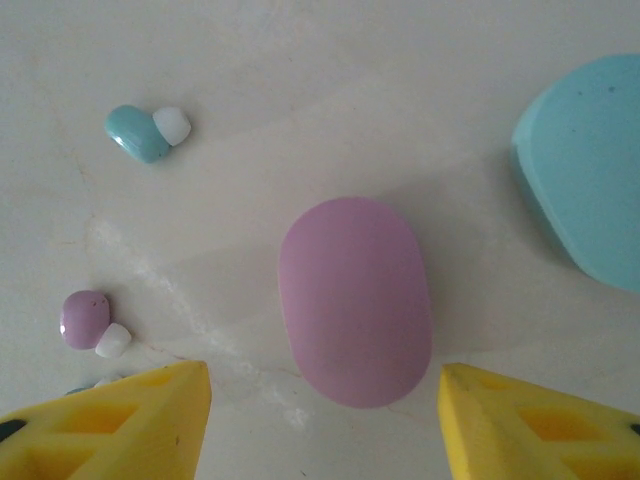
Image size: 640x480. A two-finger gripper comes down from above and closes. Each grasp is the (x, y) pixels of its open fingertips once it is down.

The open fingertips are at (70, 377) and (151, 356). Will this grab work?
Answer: No

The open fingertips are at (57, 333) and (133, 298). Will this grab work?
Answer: Yes

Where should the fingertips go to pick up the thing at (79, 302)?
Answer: [[60, 339], [137, 308]]

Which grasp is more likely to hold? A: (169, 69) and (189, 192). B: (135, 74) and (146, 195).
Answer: B

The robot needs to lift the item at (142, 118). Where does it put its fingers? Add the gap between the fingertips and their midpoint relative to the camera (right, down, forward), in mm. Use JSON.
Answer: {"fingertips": [[154, 74], [158, 194]], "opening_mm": 40, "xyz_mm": [-56, -36, 134]}

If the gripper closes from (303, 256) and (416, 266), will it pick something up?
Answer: No

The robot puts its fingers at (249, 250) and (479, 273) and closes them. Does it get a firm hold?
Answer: Yes

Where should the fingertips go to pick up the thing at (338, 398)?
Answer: [[260, 294], [462, 285]]

